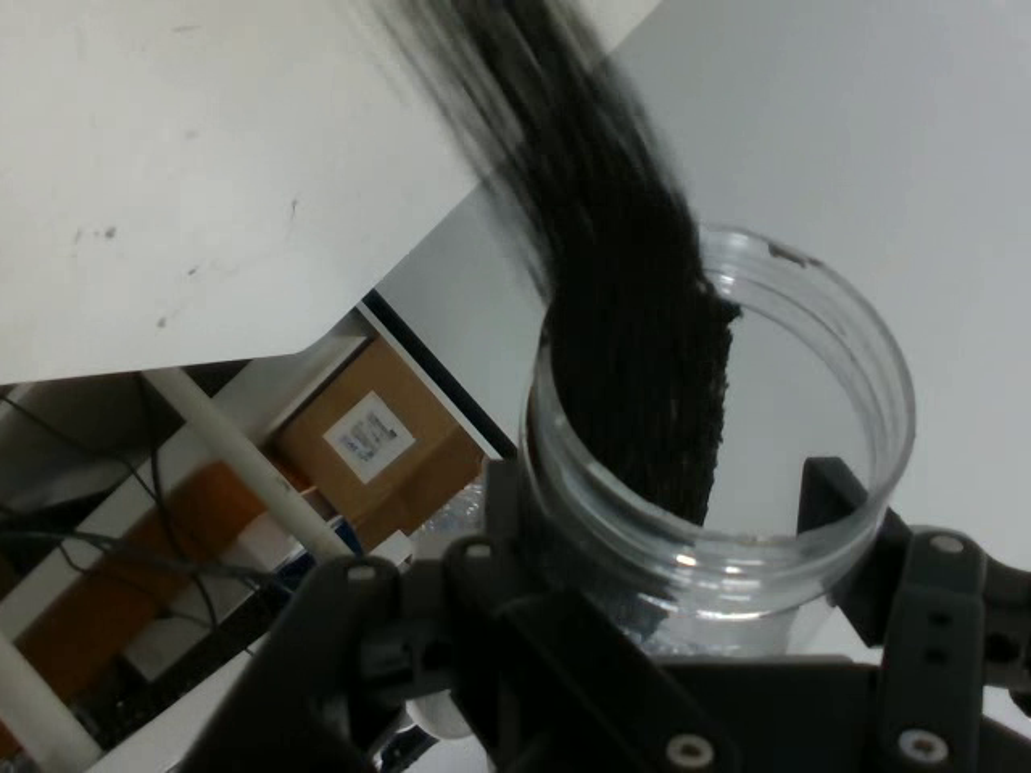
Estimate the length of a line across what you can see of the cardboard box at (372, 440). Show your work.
Physical span ≈ 23.4 cm
Opposite edges: (327, 388), (433, 511)
Span in pixels = √((433 - 327)² + (511 - 388)²) = 162 px
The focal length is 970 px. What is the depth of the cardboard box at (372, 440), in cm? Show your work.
Depth = focal length × physical span / span in pixels = 970 × 23.4 / 162 = 140.1 cm
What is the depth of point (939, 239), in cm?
104.6
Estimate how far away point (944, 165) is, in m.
1.030
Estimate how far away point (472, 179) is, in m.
0.786
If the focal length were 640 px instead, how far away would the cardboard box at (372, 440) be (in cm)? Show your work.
Depth = focal length × physical span / span in pixels = 640 × 23.4 / 162 = 92.4 cm
